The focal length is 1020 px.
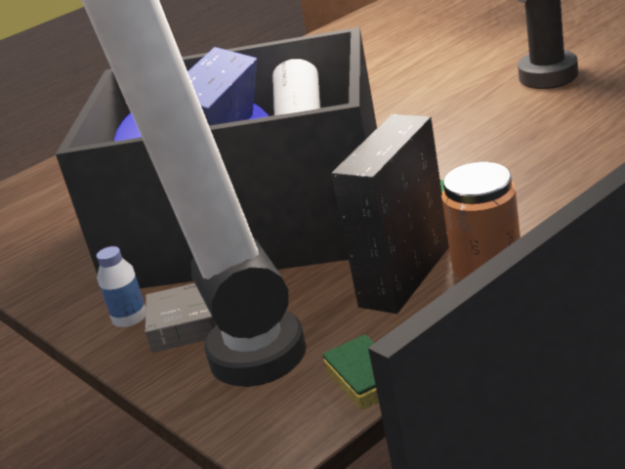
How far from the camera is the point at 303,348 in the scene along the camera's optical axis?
121.5cm

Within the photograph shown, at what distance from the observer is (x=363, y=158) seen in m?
1.212

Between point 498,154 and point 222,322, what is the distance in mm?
622

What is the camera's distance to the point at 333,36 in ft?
5.031

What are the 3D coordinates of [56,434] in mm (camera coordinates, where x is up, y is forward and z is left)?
(-496, 2543, 636)

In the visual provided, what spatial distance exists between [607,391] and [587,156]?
25.96 inches

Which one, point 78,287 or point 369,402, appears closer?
point 369,402

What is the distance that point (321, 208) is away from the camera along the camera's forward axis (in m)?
1.355

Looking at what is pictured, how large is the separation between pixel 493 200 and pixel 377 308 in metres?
0.196

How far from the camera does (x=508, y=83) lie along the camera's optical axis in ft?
5.920

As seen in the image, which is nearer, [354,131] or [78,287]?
[354,131]

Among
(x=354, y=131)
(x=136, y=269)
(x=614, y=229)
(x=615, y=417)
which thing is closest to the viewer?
(x=614, y=229)

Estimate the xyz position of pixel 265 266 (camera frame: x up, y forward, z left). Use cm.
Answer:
(-3.5, 113.7, 5.3)

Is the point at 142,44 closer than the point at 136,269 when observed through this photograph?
Yes

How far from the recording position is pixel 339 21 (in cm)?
227.0

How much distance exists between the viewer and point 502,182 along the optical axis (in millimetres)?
1226

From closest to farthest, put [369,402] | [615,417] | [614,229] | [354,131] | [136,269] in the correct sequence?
[614,229], [615,417], [369,402], [354,131], [136,269]

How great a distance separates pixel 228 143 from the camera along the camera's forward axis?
1313 mm

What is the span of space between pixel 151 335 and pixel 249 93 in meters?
0.401

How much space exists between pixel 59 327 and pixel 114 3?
55.9 centimetres

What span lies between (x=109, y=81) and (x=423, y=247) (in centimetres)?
57.5

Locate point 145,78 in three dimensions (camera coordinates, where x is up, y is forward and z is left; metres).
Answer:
(0.154, 1.013, 0.165)

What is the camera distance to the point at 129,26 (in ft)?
3.232
